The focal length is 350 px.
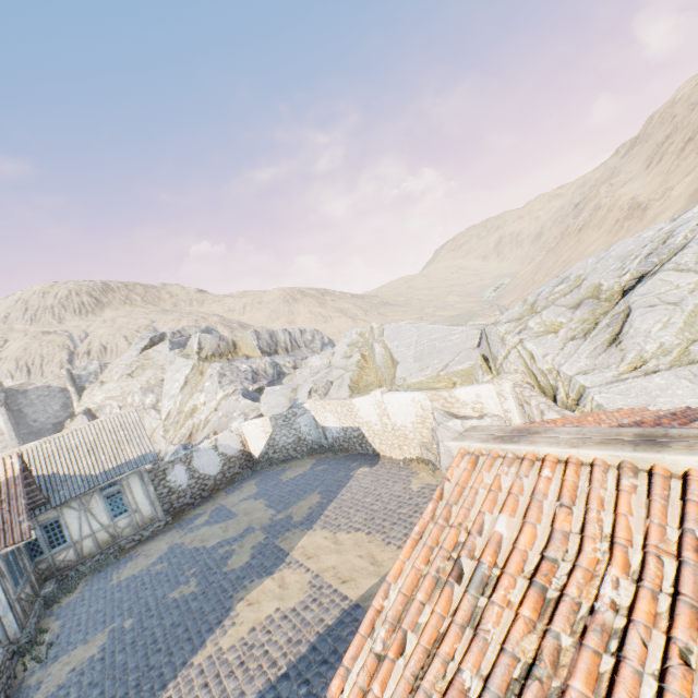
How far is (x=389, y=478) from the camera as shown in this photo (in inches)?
565

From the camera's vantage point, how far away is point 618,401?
7.65 m

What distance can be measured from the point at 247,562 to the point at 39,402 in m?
47.4

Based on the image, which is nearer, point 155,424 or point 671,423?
point 671,423

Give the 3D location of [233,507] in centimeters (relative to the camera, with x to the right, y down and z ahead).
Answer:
(-572, 789, 1736)

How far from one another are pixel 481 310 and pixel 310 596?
70.7 meters

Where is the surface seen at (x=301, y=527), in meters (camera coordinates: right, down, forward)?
(-1.76, 6.63, 12.97)

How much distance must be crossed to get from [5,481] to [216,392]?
758 inches

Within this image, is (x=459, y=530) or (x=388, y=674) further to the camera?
(x=459, y=530)

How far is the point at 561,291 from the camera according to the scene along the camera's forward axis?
13062 mm

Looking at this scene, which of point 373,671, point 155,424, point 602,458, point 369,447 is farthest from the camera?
point 155,424

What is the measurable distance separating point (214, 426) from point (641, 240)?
3005 cm

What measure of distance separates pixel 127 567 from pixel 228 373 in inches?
834

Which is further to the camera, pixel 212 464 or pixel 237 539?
pixel 212 464

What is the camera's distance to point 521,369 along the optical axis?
11477 mm

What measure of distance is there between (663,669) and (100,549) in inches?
851

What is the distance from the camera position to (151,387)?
139ft

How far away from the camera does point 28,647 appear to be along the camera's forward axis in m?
11.2

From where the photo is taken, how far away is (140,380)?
44.6 m

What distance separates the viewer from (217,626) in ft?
30.6

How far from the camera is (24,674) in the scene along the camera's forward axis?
1026 centimetres

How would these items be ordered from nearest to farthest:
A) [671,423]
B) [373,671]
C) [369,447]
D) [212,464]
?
1. [373,671]
2. [671,423]
3. [369,447]
4. [212,464]

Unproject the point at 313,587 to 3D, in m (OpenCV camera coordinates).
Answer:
(-0.96, 6.47, 9.48)
